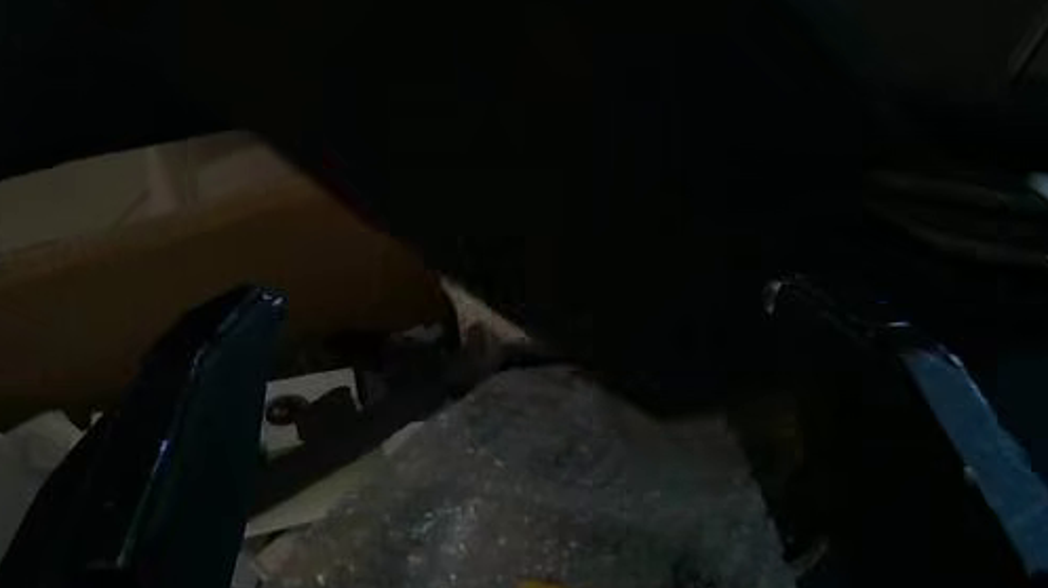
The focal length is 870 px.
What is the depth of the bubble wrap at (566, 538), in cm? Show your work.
True size ≈ 18.6 cm
Endpoints: (300, 538), (777, 538)
Size in the image = 777 − 300 = 477 px
Distance = focal length × true size / size in the image = 870 × 18.6 / 477 = 33.9 cm
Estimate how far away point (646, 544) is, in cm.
31.1
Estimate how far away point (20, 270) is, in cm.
40.6
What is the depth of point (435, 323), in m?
0.58
